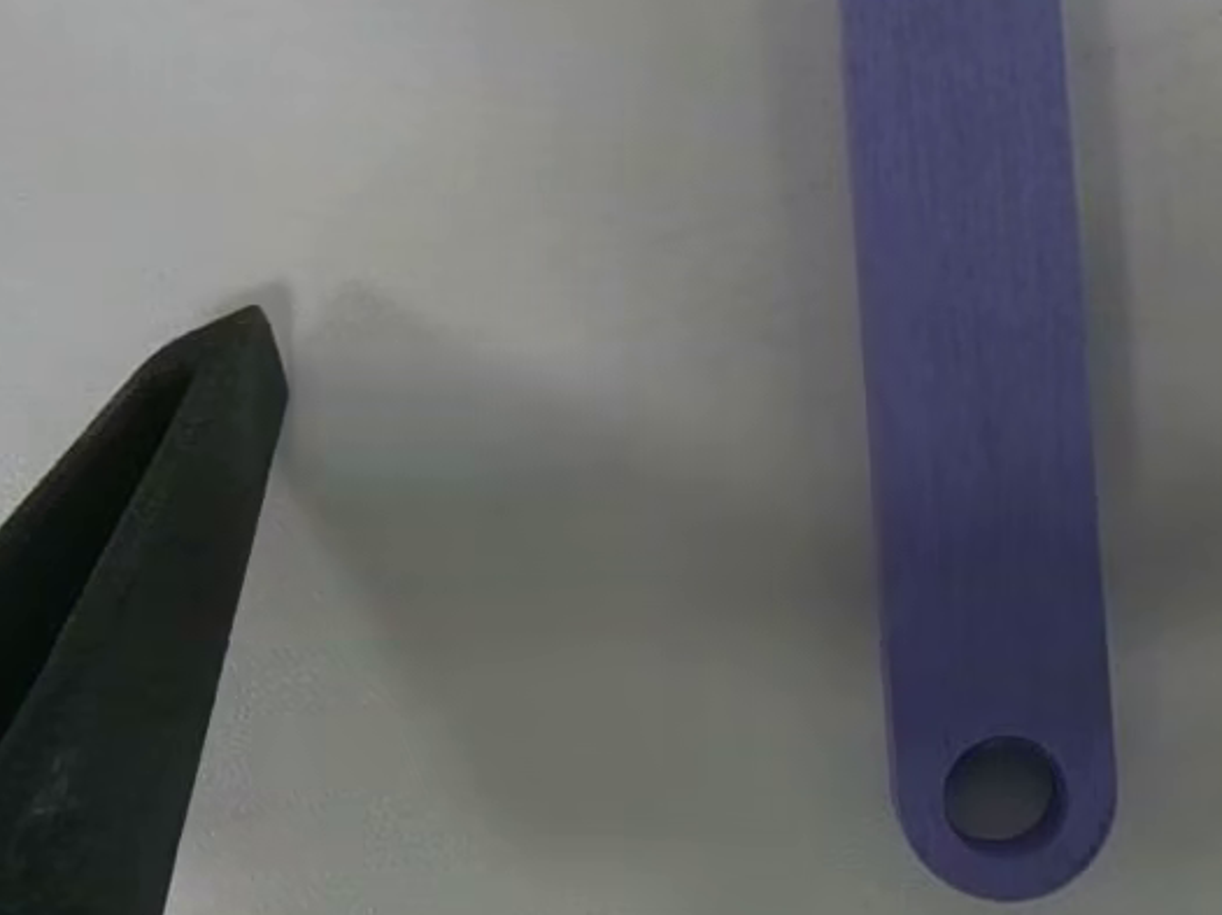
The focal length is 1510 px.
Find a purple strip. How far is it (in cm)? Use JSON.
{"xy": [953, 36], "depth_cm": 12.2}
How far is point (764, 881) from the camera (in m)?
0.127
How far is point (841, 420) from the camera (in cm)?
12.8
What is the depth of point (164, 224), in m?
0.129
